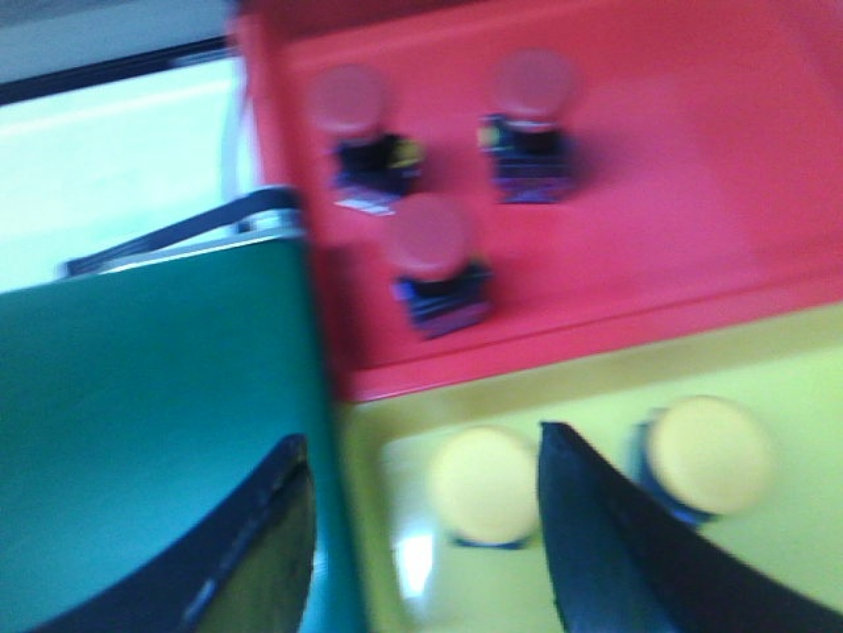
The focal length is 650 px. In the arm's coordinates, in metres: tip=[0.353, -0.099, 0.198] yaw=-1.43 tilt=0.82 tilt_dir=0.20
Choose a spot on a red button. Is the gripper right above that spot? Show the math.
Red button: pixel (428, 244)
Going straight down, the gripper lands at: (463, 564)
Error right in the picture ≈ -0.005 m
Error up in the picture ≈ 0.107 m
Picture right, in the arm's axes = (cos(yaw), sin(yaw)) = (cos(-1.43), sin(-1.43)) = (0.140, -0.990)
Picture up, in the arm's axes = (-sin(yaw), cos(yaw)) = (0.990, 0.140)
Move = error right · picture right + error up · picture up = -0.005 · (0.140, -0.990) + 0.107 · (0.990, 0.140) = (0.105, 0.020) m
New position = tip + move = (0.353, -0.099) + (0.105, 0.020) = (0.458, -0.079) m
Distance to move = √(0.105² + 0.020²) = 0.107 m
Lined up (within 0.02 m)? 0.107 ≥ 0.02, so no
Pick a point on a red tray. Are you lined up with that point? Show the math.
Red tray: pixel (701, 224)
Going straight down, the gripper lands at: (463, 564)
Error right in the picture ≈ 0.127 m
Error up in the picture ≈ 0.155 m
Picture right, in the arm's axes = (cos(yaw), sin(yaw)) = (cos(-1.43), sin(-1.43)) = (0.140, -0.990)
Picture up, in the arm's axes = (-sin(yaw), cos(yaw)) = (0.990, 0.140)
Move = error right · picture right + error up · picture up = 0.127 · (0.140, -0.990) + 0.155 · (0.990, 0.140) = (0.171, -0.104) m
New position = tip + move = (0.353, -0.099) + (0.171, -0.104) = (0.524, -0.203) m
Distance to move = √(0.171² + (-0.104)²) = 0.200 m
Lined up (within 0.02 m)? 0.200 ≥ 0.02, so no
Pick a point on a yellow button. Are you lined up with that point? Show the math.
Yellow button: pixel (709, 451)
Going straight down, the gripper lands at: (463, 564)
Error right in the picture ≈ 0.084 m
Error up in the picture ≈ 0.027 m
Picture right, in the arm's axes = (cos(yaw), sin(yaw)) = (cos(-1.43), sin(-1.43)) = (0.140, -0.990)
Picture up, in the arm's axes = (-sin(yaw), cos(yaw)) = (0.990, 0.140)
Move = error right · picture right + error up · picture up = 0.084 · (0.140, -0.990) + 0.027 · (0.990, 0.140) = (0.038, -0.079) m
New position = tip + move = (0.353, -0.099) + (0.038, -0.079) = (0.391, -0.178) m
Distance to move = √(0.038² + (-0.079)²) = 0.088 m
Lined up (within 0.02 m)? 0.088 ≥ 0.02, so no
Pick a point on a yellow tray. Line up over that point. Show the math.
Yellow tray: pixel (777, 365)
Going straight down, the gripper lands at: (463, 564)
Error right in the picture ≈ 0.148 m
Error up in the picture ≈ 0.081 m
Picture right, in the arm's axes = (cos(yaw), sin(yaw)) = (cos(-1.43), sin(-1.43)) = (0.140, -0.990)
Picture up, in the arm's axes = (-sin(yaw), cos(yaw)) = (0.990, 0.140)
Move = error right · picture right + error up · picture up = 0.148 · (0.140, -0.990) + 0.081 · (0.990, 0.140) = (0.101, -0.135) m
New position = tip + move = (0.353, -0.099) + (0.101, -0.135) = (0.454, -0.234) m
Distance to move = √(0.101² + (-0.135)²) = 0.169 m
Already lined up (within 0.02 m)? 0.169 ≥ 0.02, so no
